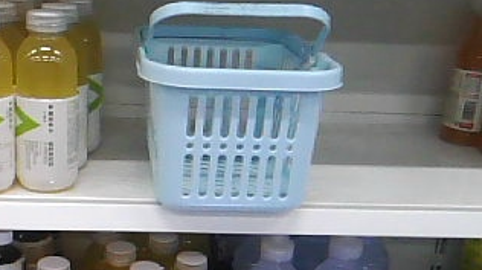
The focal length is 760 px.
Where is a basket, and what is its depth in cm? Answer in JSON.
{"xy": [234, 92], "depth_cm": 71.7}
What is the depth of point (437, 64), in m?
1.137
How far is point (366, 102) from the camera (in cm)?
114.3
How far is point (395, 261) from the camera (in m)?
1.261
